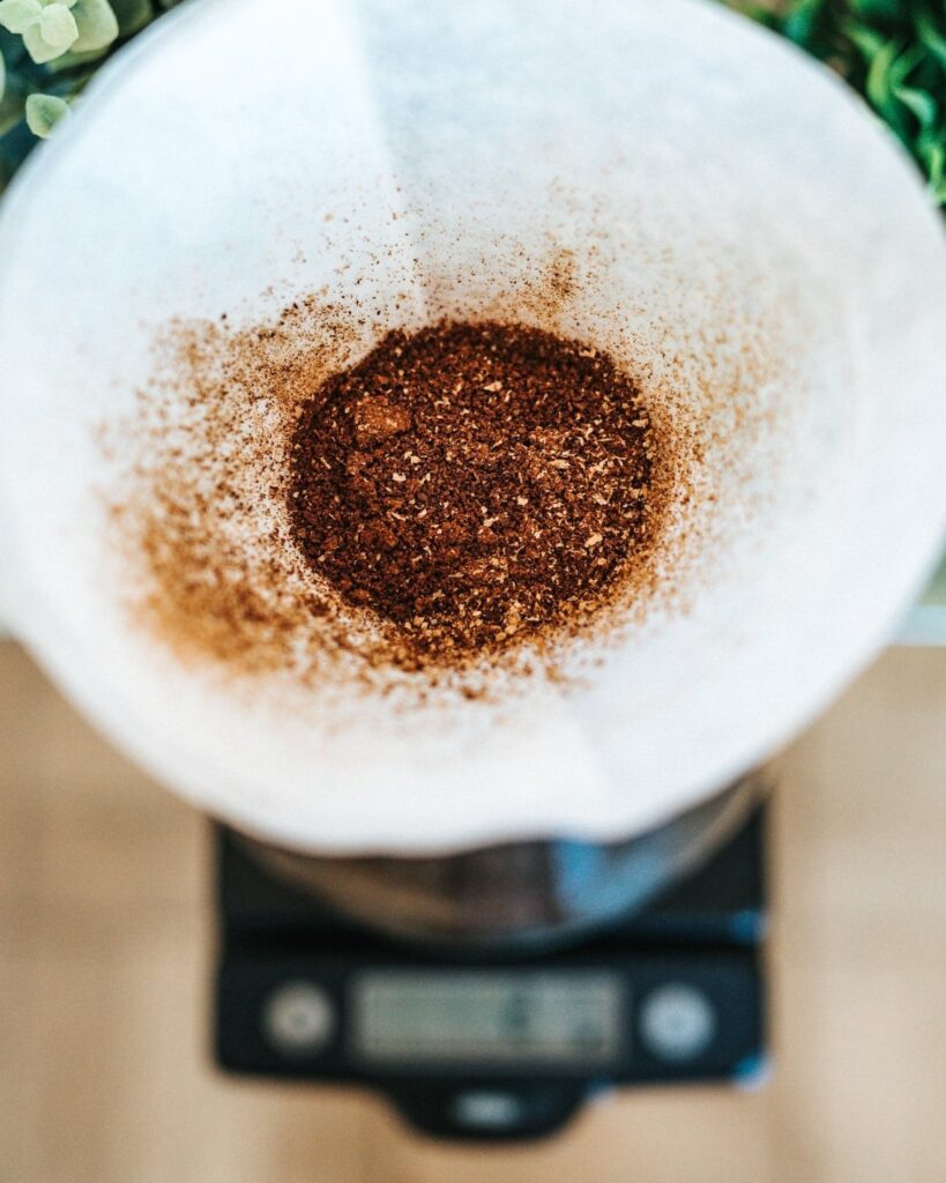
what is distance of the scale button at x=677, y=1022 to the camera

0.493 m

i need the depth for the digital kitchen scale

0.503 m

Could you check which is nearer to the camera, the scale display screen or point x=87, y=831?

The scale display screen

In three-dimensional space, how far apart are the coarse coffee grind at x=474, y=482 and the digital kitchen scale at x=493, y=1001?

0.219 m

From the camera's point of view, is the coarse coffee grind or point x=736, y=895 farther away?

Point x=736, y=895

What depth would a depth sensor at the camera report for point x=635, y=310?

0.327 m

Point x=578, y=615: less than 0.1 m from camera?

No

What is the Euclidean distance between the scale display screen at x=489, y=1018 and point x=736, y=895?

0.079 m

